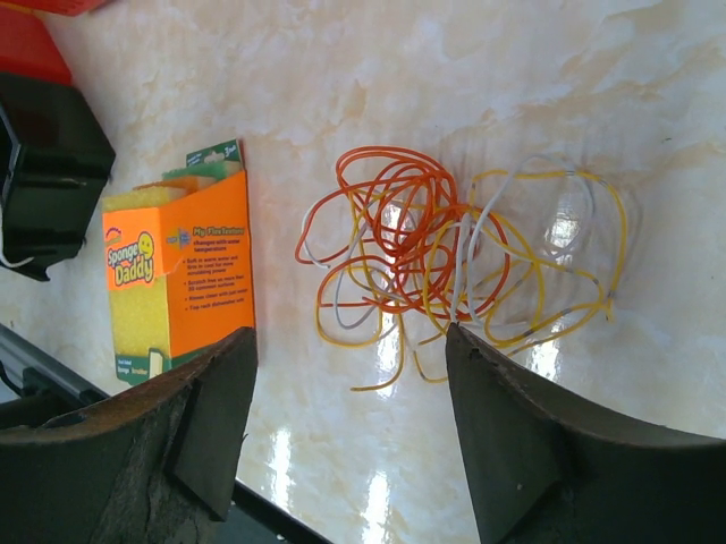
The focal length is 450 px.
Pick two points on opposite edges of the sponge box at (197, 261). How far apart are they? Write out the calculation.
Actual span ≈ 9.5 cm
Edge pixels: (105, 268), (251, 258)
Span in the image = √((251 - 105)² + (268 - 258)²) = 146 px
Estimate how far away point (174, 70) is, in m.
0.343
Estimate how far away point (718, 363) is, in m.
0.163
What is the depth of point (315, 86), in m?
0.262
